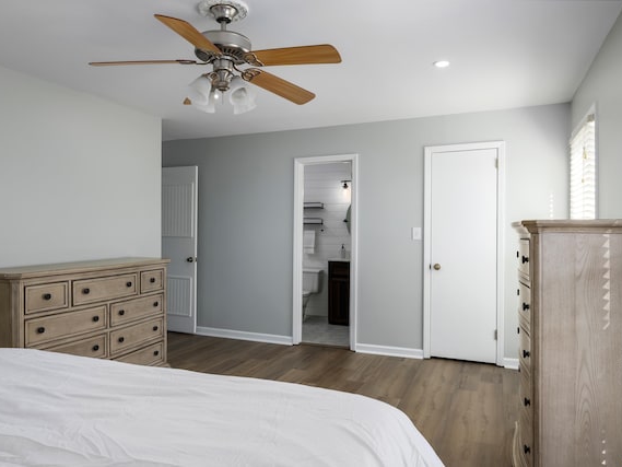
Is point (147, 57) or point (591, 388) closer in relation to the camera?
point (591, 388)

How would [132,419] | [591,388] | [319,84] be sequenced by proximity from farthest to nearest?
[319,84] > [591,388] > [132,419]

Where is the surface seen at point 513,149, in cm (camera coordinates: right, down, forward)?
(187, -78, 405)

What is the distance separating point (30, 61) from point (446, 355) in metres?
4.24

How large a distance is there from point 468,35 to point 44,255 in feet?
10.9

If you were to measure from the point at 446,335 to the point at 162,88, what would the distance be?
3.42 meters

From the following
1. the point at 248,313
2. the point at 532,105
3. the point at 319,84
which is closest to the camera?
the point at 319,84

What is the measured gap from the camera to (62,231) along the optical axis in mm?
3424

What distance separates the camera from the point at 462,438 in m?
2.69

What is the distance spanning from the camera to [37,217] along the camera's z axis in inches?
127

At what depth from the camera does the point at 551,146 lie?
3.94 m

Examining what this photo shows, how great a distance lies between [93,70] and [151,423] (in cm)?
280

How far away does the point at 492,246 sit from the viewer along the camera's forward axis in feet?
13.5

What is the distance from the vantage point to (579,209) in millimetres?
3440

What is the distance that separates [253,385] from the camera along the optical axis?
1.45 meters

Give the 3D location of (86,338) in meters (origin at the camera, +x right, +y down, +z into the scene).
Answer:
(-1.60, 0.75, 3.05)

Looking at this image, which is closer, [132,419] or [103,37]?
[132,419]

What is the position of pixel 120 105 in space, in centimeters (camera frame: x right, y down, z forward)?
(-175, -118, 394)

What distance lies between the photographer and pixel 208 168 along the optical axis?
524cm

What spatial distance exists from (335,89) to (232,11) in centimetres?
144

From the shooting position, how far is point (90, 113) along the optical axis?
3659mm

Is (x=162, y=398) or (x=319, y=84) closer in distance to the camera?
(x=162, y=398)

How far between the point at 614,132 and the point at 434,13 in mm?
1187
